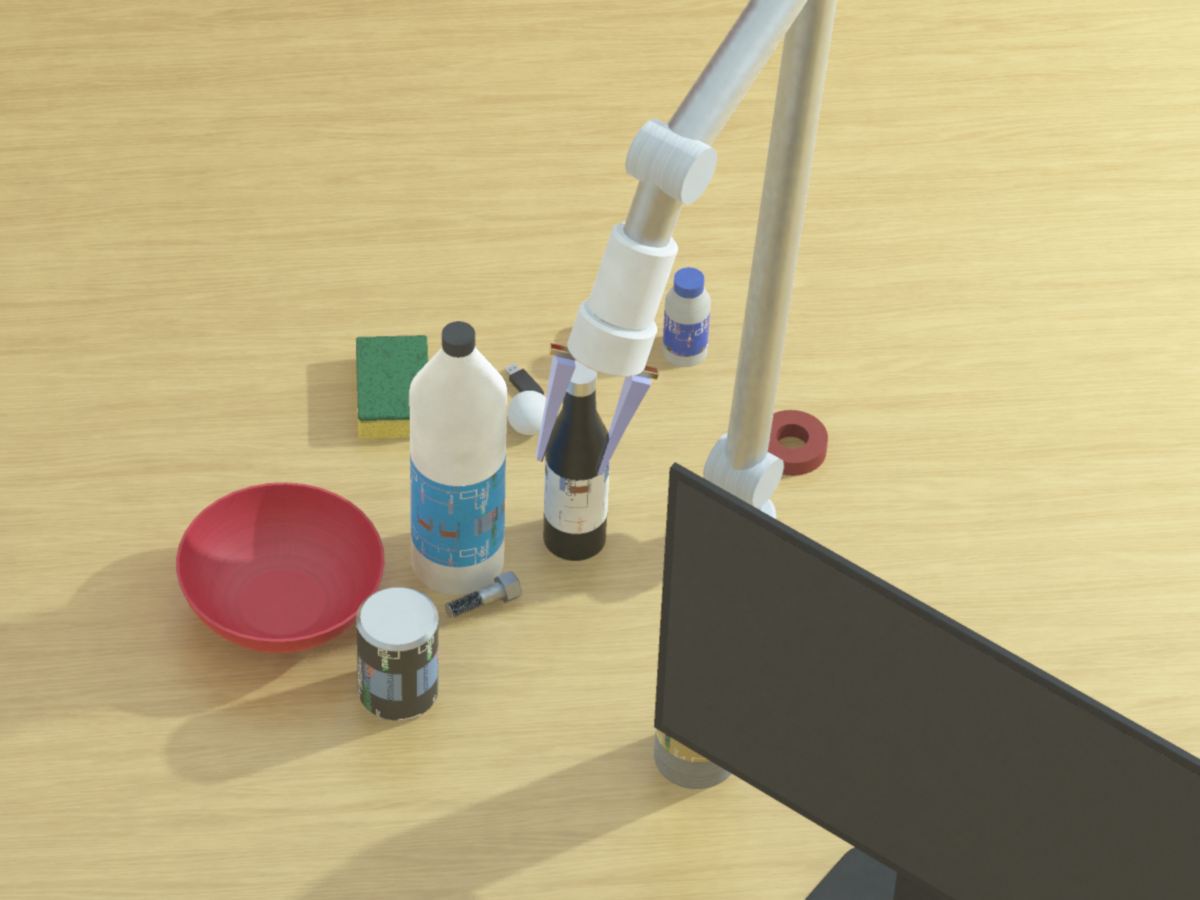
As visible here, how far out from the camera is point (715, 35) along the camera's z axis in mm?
4498

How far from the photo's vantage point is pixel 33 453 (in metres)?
4.078

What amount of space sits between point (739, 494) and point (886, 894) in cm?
42.3

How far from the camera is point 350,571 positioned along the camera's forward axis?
3966mm

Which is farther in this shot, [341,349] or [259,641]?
[341,349]

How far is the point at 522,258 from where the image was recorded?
14.009 feet

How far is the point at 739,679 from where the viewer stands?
11.780ft

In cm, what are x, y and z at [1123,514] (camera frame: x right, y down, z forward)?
(50.2, 6.2, 406.5)

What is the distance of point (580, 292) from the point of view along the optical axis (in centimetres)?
424.1

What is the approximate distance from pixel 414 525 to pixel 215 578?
0.194 metres

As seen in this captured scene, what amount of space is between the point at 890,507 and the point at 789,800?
19.20 inches

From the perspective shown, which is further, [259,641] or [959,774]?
[259,641]

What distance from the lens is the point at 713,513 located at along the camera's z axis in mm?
3465

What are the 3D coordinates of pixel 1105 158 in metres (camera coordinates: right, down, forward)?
(0.524, -0.302, 4.390)

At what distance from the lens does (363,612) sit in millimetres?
3815

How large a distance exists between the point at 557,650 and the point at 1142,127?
3.075 ft
